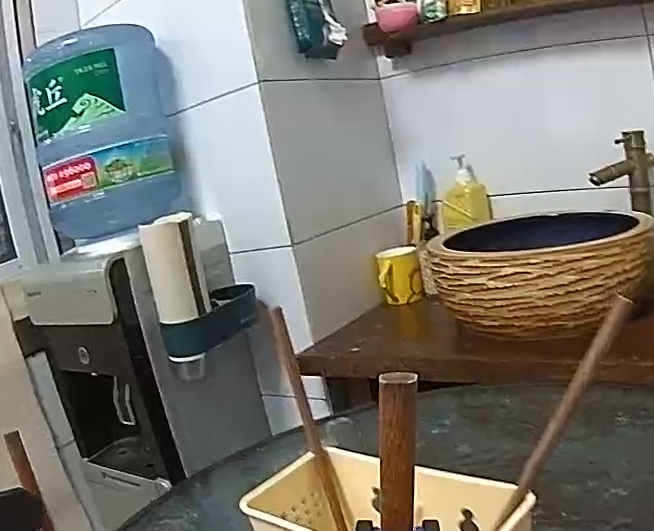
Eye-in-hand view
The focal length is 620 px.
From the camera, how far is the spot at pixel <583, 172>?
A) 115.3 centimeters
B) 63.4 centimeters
A) 115.3 centimeters
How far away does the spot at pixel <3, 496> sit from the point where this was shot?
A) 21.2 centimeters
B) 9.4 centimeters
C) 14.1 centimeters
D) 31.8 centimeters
A) 21.2 centimeters
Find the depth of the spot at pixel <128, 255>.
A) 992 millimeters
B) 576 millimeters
A) 992 millimeters
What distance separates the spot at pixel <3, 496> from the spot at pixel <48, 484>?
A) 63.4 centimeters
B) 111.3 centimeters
B) 111.3 centimeters
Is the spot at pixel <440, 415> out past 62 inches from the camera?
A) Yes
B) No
B) No
